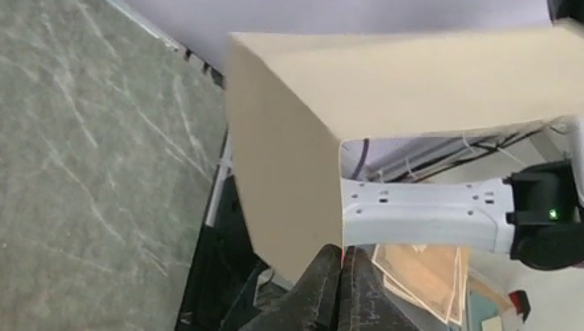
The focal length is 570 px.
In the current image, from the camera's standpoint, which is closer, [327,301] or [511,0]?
[327,301]

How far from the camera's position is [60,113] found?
608 millimetres

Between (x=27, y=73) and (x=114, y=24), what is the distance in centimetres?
14.3

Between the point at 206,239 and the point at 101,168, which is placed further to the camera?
the point at 206,239

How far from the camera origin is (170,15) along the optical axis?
79.1 centimetres

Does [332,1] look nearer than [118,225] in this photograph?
No

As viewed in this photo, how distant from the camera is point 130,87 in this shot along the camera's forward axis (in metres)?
0.69

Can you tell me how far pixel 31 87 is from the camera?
23.55 inches

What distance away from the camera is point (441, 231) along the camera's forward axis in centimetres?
55.4

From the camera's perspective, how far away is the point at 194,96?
757 mm

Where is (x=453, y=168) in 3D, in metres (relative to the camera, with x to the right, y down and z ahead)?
(0.271, 0.004, 0.936)

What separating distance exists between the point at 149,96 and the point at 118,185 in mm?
131

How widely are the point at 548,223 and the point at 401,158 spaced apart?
445mm

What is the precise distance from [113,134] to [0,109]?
11.1 centimetres

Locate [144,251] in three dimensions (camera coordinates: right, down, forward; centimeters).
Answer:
(-14.8, 8.9, 60.7)

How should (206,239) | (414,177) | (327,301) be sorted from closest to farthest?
(327,301) → (206,239) → (414,177)

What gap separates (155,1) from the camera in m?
0.78

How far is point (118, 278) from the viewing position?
0.57 meters

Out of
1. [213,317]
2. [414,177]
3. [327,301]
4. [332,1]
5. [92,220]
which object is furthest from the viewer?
[414,177]

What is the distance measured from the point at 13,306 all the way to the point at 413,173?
612mm

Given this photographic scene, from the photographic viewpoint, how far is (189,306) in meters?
0.62

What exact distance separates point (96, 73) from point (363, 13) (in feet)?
1.09

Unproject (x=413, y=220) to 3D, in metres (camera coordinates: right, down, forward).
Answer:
(0.120, 0.054, 0.553)
